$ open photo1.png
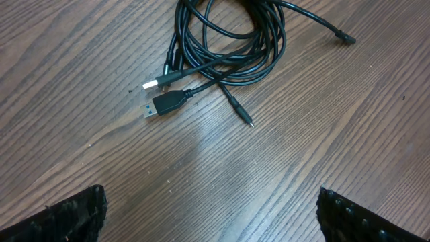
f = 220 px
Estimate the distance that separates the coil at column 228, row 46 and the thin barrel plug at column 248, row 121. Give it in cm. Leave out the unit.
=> 8.8
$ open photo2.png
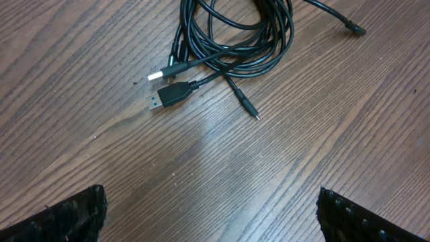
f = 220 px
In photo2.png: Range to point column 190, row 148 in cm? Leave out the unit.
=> 23.4
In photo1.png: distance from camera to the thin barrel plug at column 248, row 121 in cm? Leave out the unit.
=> 23.9
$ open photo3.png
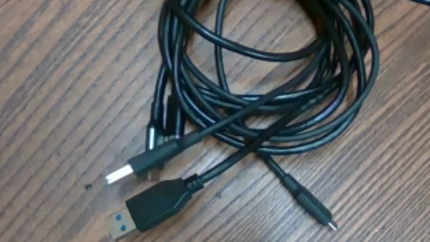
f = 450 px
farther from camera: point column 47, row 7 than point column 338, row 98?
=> yes
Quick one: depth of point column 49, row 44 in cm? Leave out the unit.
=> 26.7
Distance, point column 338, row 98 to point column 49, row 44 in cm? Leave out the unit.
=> 16.3
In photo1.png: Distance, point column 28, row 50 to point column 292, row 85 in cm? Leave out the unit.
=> 28.2
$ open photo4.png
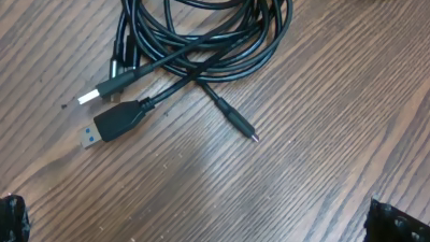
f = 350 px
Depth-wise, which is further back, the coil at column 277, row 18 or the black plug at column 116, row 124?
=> coil
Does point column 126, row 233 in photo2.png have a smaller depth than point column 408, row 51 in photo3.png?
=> yes
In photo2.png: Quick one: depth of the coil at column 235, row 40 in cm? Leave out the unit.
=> 24.2
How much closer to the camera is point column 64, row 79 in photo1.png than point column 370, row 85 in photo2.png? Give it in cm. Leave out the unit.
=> 5.1
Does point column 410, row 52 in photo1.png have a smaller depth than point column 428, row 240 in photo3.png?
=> no
